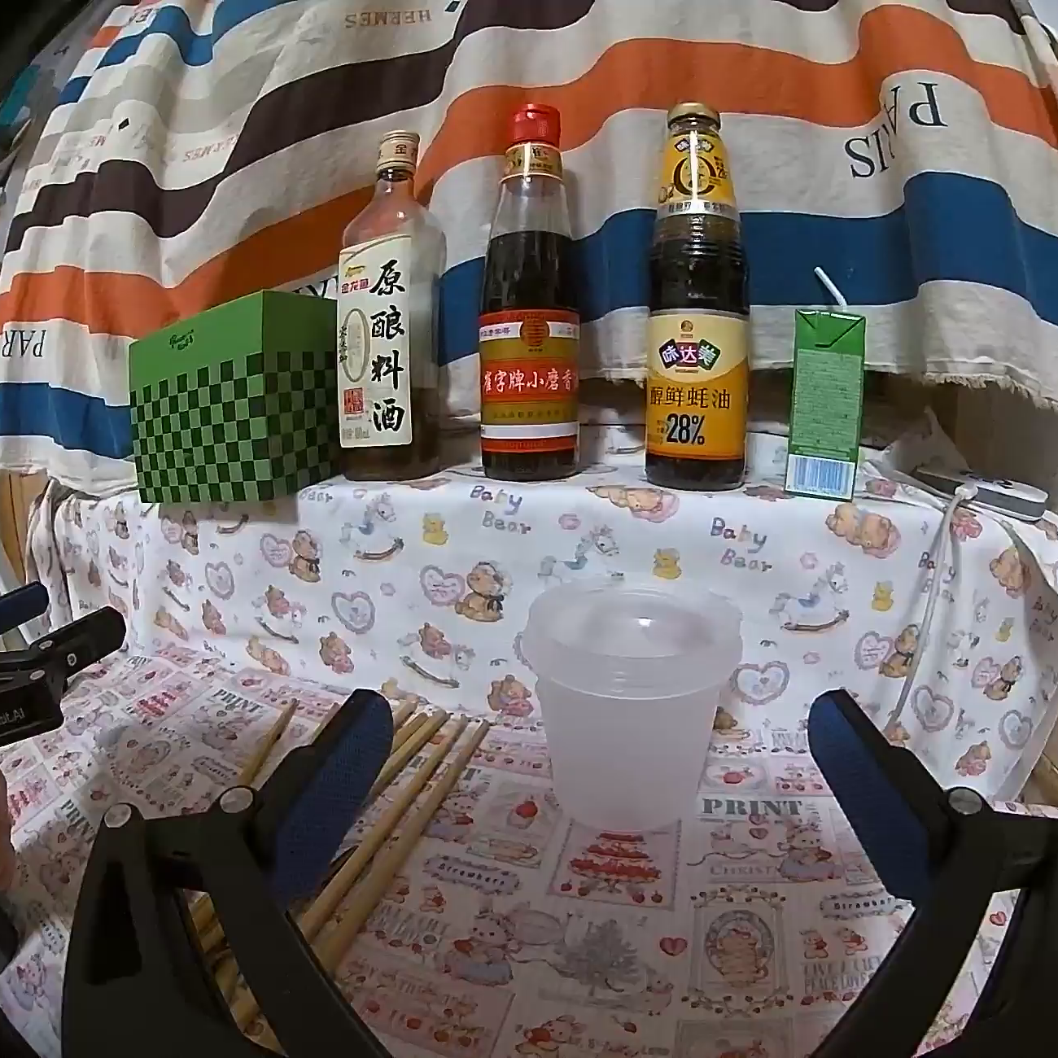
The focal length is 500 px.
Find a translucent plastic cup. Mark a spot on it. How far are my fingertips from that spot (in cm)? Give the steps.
Where the fingertips would meet: at (606, 686), depth ≈ 12.9 cm
Translucent plastic cup: at (631, 666), depth ≈ 18.3 cm
Ahead = object depth − fingertip depth = 18.3 − 12.9 = 5.4 cm
Right of the fingertips ≈ 1.0 cm
Down from the fingertips ≈ 0.8 cm
Distance = √(ahead² + right² + down²) = √(5.4² + 1.0² + 0.8²) = 5.5 cm
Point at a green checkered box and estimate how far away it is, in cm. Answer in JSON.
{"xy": [233, 391], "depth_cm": 23.8}
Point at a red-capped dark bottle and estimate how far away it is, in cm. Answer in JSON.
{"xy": [526, 303], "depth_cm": 26.3}
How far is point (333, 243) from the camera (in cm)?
33.1
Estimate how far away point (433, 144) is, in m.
0.27
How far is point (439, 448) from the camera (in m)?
0.33
